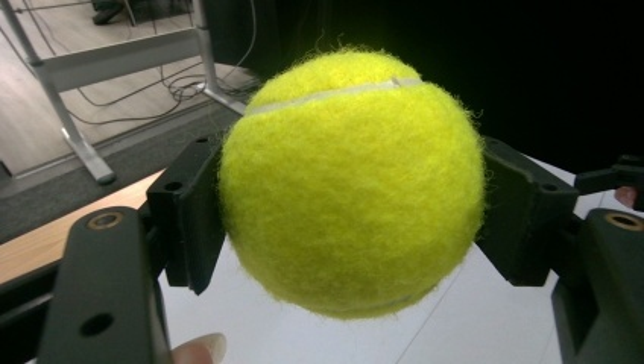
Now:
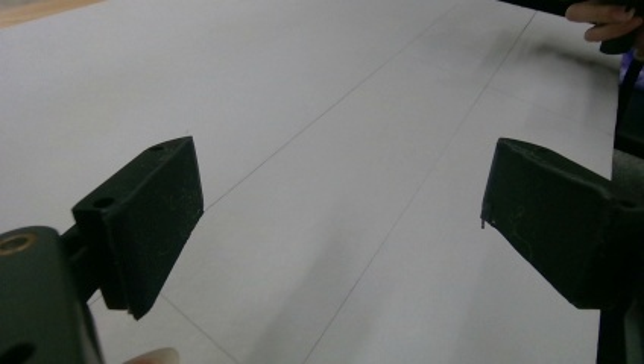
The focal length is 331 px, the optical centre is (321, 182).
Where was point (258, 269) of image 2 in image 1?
out of view
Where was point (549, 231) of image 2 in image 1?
on the gripper
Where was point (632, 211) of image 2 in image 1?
on the gripper
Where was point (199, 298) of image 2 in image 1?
out of view
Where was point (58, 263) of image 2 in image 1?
on the gripper
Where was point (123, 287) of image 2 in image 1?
on the gripper
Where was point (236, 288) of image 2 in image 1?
out of view
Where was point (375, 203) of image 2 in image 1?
out of view
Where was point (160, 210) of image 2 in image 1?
on the gripper
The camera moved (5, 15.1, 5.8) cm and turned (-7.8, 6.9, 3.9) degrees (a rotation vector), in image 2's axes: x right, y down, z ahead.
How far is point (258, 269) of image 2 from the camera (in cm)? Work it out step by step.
Same point in image 1: out of view, so can't triangulate
Depth by eye ≈ 16.7 cm
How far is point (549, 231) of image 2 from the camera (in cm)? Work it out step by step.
Same point in image 1: it moves with the camera, so can't triangulate
Depth by eye ≈ 7.3 cm
